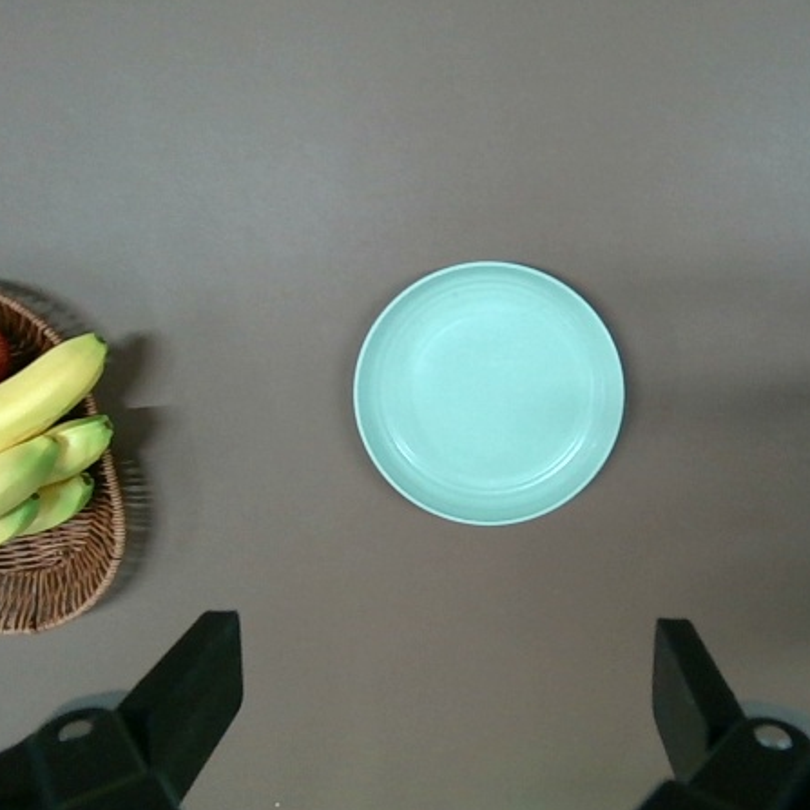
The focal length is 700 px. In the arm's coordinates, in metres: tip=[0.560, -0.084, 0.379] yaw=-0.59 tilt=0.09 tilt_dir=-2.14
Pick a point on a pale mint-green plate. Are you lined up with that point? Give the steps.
Pale mint-green plate: at (490, 379)
Spot straight below the gripper: (478, 384)
Error right in the picture ≈ 0.009 m
Error up in the picture ≈ 0.004 m
Picture right, in the arm's axes = (cos(yaw), sin(yaw)) = (cos(-0.59), sin(-0.59)) = (0.831, -0.556)
Picture up, in the arm's axes = (-sin(yaw), cos(yaw)) = (0.556, 0.831)
Move = error right · picture right + error up · picture up = 0.009 · (0.831, -0.556) + 0.004 · (0.556, 0.831) = (0.010, -0.002) m
New position = tip + move = (0.560, -0.084) + (0.010, -0.002) = (0.570, -0.086) m
Length of the move = √(0.010² + (-0.002)²) = 0.010 m
Lined up (within 0.02 m)? 0.010 < 0.02, so yes
